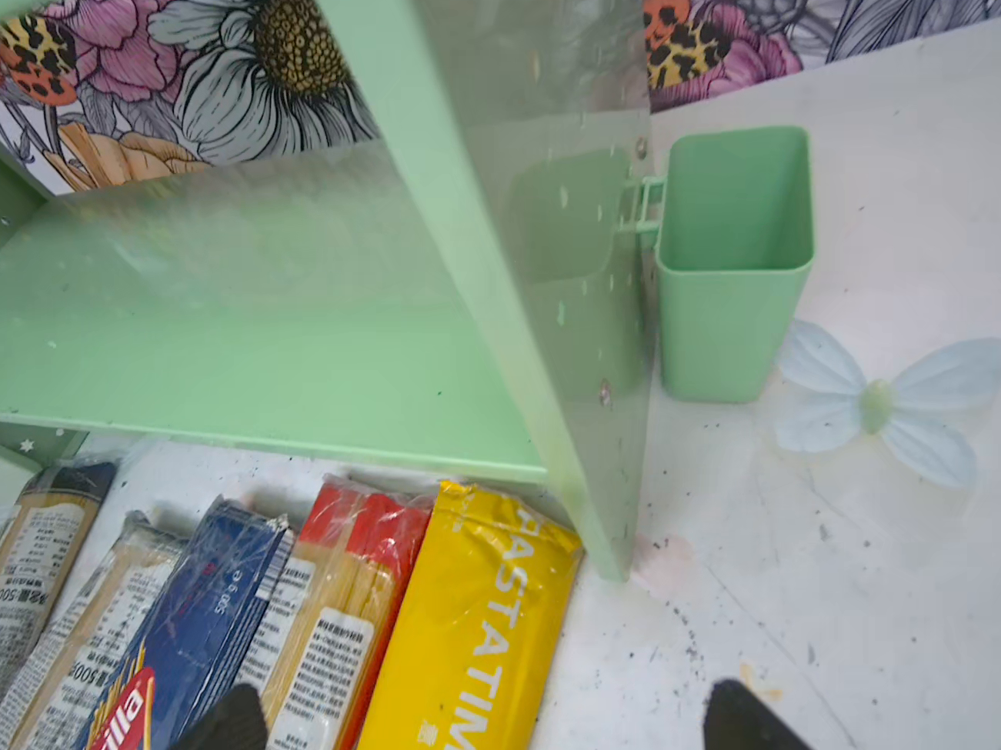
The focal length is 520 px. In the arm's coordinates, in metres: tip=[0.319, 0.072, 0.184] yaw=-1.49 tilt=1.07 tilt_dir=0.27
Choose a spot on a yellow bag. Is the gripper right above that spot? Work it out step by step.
Yellow bag: pixel (465, 668)
Spot straight below the gripper: (607, 744)
Gap right in the image ≈ -0.057 m
Gap up in the image ≈ 0.028 m
Image right, in the arm's axes = (cos(yaw), sin(yaw)) = (cos(-1.49), sin(-1.49)) = (0.081, -0.997)
Image up, in the arm's axes = (-sin(yaw), cos(yaw)) = (0.997, 0.081)
Move = gap right * image right + gap up * image up = -0.057 * (0.081, -0.997) + 0.028 * (0.997, 0.081) = (0.023, 0.059) m
Target = tip + move = (0.319, 0.072) + (0.023, 0.059) = (0.342, 0.131) m
Length of the move = sqrt(0.023^2 + 0.059^2) = 0.063 m
Lined up (within 0.02 m)? 0.063 >= 0.02, so no
